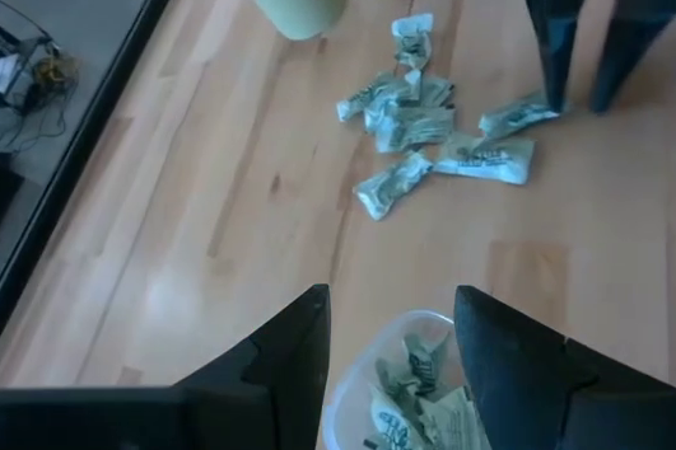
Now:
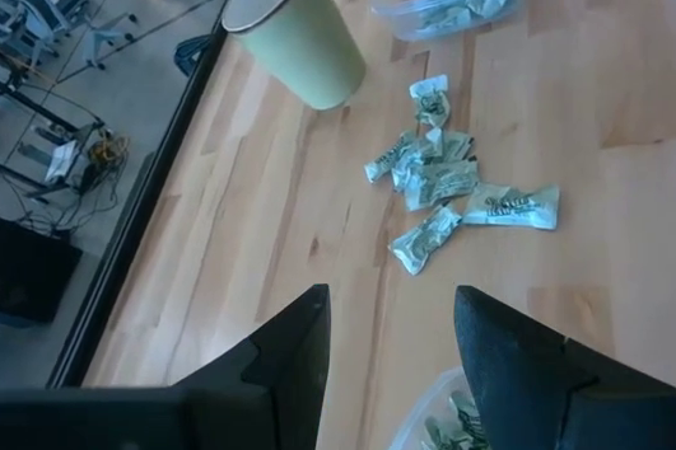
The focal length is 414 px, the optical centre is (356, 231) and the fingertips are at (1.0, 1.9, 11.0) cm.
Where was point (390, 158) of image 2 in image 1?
[364, 97]
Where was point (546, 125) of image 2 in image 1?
[530, 76]
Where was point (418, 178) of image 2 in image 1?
[390, 120]
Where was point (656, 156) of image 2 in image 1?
[634, 117]
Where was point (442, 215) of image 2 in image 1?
[412, 161]
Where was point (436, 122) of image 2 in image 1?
[415, 64]
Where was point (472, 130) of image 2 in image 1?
[454, 76]
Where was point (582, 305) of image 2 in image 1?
[541, 261]
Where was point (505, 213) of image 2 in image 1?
[476, 164]
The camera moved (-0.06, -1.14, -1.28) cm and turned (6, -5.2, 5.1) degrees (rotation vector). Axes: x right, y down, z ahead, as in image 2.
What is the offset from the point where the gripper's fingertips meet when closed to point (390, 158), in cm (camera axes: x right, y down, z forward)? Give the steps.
Match in image 1: (364, 97)
Lens distortion: small
Without the rotation = (364, 97) rotated by (-6, 5.2, -5.1) degrees = (391, 141)
Parallax in y = 141 − 158 = -17 px
Pixels from centre = 141 − 231 = -90 px
Depth = (focal length × move down − pixels from centre × move ahead) / parallax = (414 × (-1.14) − (-90) × (-1.28)) / (-17) = (-471.96 − 115.2) / (-17) = -587.16 / (-17) = 34.5 cm
Right of the camera = (x − centre x) × depth / focal length = (390 − 356) × 34.5 / 414 = 2.8 cm
Down from the camera = (y − centre y) × depth / focal length = (158 − 231) × 34.5 / 414 = -6.1 cm
From the fingertips = (right, down, depth) − fingertips = (2.8, -6.1, 34.5) − (1.0, 1.9, 11.0) = (1.8, -8.0, 23.5) cm
Would closing now pinch that exact spot? no
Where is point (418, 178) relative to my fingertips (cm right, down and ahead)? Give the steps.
Match in image 1: (390, 120)
Lens distortion: small
Without the rotation = (390, 120) rotated by (-6, 5.2, -5.1) degrees = (419, 160)
Parallax in y = 160 − 178 = -18 px
Pixels from centre = 160 − 231 = -71 px
Depth = (focal length × move down − pixels from centre × move ahead) / parallax = (414 × (-1.14) − (-71) × (-1.28)) / (-18) = (-471.96 − 90.88) / (-18) = -562.84 / (-18) = 31.3 cm
Right of the camera = (x − centre x) × depth / focal length = (418 − 356) × 31.3 / 414 = 4.7 cm
Down from the camera = (y − centre y) × depth / focal length = (178 − 231) × 31.3 / 414 = -4.0 cm
From the fingertips = (right, down, depth) − fingertips = (4.7, -4.0, 31.3) − (1.0, 1.9, 11.0) = (3.7, -5.9, 20.3) cm
Would closing now pinch that exact spot? no
